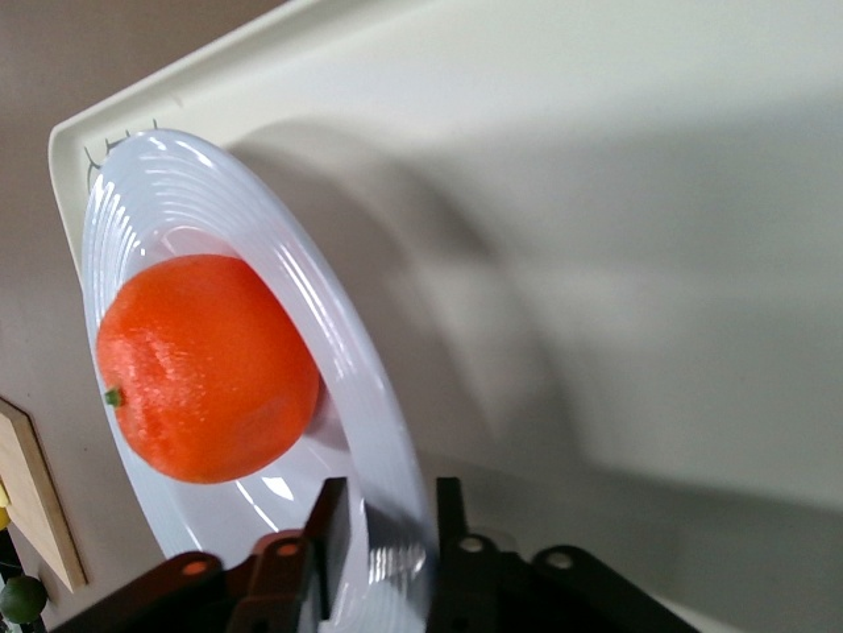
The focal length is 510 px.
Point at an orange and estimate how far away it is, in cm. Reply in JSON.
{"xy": [208, 372], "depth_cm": 14.2}
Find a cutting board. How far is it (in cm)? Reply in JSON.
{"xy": [33, 508], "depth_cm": 65.4}
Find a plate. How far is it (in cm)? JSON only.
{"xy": [171, 194], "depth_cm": 15.9}
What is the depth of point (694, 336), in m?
0.107
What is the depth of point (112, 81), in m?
0.246
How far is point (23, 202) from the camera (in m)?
0.386
